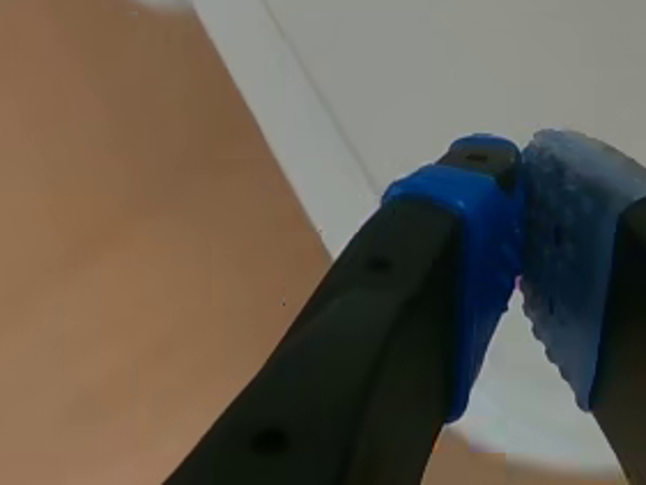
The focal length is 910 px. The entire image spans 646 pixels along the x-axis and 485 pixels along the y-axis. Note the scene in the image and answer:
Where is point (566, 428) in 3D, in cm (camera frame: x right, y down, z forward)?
(6.1, 4.6, 22.6)

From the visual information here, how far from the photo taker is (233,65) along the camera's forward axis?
270 mm

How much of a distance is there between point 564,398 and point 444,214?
0.14 m

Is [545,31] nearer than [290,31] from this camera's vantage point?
Yes

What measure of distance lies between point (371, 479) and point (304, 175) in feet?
0.61

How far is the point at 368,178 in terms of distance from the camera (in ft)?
0.82

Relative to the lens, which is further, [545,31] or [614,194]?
[545,31]

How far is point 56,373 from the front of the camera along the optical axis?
564mm

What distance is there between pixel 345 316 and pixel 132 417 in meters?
0.47

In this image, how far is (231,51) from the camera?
271 mm

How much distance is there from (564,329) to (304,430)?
2.16 inches

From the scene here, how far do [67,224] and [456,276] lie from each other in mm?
495

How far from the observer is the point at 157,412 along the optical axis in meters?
0.53

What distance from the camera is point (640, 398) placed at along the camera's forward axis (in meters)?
0.10

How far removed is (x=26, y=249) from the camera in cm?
58.1

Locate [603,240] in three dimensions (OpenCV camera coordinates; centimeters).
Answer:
(3.2, 0.0, 10.2)

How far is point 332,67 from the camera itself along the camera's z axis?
0.849ft

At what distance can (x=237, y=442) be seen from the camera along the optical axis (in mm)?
72

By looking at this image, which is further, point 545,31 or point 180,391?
point 180,391

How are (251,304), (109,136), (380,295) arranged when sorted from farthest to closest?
(109,136)
(251,304)
(380,295)

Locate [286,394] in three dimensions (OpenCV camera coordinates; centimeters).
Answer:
(-0.3, 1.2, 7.6)

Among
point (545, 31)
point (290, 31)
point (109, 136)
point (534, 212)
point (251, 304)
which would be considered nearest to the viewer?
point (534, 212)

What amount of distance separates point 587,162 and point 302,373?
52 mm
